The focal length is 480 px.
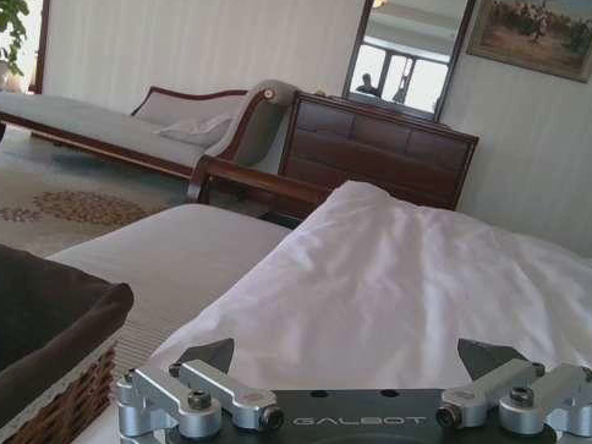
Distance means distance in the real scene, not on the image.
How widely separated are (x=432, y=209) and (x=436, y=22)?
7.070 feet

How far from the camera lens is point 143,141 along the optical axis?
9.854ft

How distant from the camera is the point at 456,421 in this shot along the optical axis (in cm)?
12.2

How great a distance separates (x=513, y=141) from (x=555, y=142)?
0.903ft

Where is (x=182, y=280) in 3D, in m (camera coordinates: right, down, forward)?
(-0.239, 0.125, 1.033)

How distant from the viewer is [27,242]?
2.071m

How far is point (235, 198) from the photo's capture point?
355.0cm

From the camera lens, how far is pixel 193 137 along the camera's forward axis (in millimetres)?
3000

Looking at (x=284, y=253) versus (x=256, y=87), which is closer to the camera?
(x=284, y=253)

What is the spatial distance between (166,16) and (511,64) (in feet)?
7.921

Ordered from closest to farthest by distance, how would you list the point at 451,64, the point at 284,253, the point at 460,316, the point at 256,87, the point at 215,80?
the point at 460,316
the point at 284,253
the point at 256,87
the point at 451,64
the point at 215,80

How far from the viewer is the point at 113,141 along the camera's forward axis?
9.963ft

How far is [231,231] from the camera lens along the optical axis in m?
1.416

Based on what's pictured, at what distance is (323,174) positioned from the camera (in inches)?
121.14

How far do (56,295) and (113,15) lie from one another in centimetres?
368.9

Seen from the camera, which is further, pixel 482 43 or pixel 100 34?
pixel 100 34

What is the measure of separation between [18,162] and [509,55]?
3.226 meters

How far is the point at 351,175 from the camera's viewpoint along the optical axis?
3042 millimetres

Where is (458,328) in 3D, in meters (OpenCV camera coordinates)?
(0.222, 0.146, 0.646)

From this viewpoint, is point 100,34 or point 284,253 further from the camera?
point 100,34

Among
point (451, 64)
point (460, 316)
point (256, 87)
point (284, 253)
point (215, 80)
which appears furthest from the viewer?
point (215, 80)

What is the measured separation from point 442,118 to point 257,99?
130.7 cm

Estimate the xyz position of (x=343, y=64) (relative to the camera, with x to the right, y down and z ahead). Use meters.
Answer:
(0.327, -1.087, 3.352)
